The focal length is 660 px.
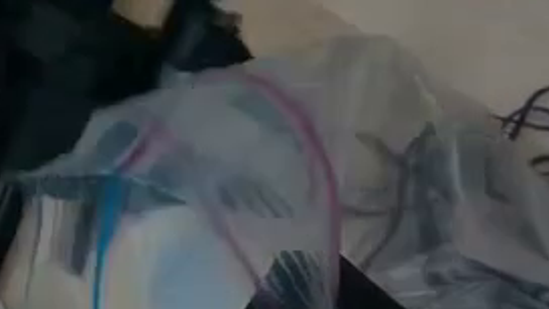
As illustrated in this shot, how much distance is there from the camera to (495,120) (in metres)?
0.323

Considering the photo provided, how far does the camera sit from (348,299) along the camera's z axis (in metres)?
0.087

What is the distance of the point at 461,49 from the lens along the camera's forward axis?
0.338m

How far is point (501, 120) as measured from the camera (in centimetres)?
32.2

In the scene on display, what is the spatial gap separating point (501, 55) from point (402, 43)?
55 mm

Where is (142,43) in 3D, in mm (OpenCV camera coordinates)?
(-56, -47, 277)

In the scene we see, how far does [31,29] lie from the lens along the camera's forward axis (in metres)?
0.265

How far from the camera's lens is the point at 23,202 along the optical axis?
1.903 feet

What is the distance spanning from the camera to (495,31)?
327 millimetres

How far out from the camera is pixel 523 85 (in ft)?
1.039

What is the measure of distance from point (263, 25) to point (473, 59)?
0.469 ft

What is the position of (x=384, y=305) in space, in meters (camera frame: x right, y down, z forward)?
(0.014, 0.020, 0.084)

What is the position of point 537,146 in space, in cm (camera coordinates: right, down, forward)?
(12.4, -0.4, 31.1)

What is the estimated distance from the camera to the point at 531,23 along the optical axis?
1.038 feet
